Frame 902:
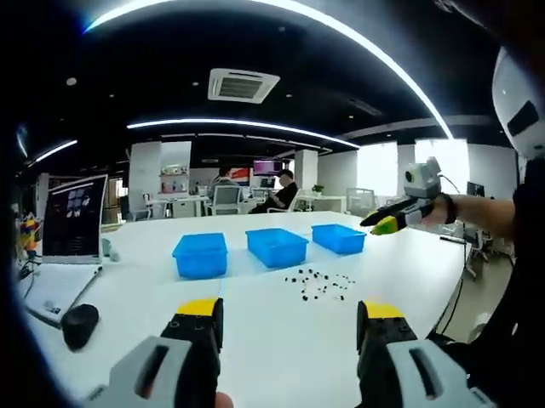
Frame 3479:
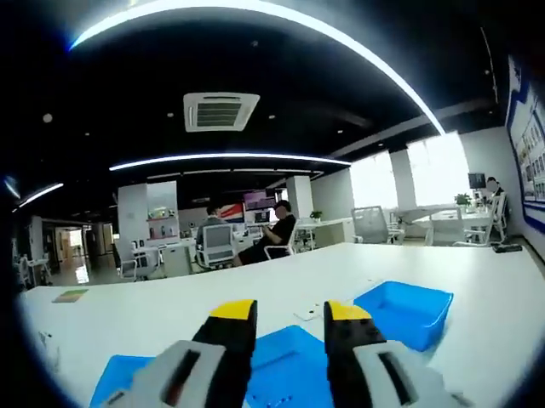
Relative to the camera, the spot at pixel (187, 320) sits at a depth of 34.0 cm.
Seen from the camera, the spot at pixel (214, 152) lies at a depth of 323.7 cm.
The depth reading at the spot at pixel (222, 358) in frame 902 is 14.9 cm.
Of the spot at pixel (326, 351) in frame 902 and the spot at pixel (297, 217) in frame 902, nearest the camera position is the spot at pixel (326, 351) in frame 902.
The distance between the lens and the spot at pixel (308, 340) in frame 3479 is 21.2 cm.
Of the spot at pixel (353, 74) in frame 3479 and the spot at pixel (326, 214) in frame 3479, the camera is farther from the spot at pixel (326, 214) in frame 3479.
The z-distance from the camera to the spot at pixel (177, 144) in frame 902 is 337.5 cm.
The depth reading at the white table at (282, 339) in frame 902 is 19.1 cm.
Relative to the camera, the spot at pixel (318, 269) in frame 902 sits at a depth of 40.7 cm.
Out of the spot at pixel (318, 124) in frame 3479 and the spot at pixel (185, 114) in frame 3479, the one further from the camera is the spot at pixel (318, 124) in frame 3479.
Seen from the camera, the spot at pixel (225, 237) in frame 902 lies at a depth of 65.9 cm.
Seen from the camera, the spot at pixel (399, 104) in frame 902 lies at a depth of 223.2 cm.
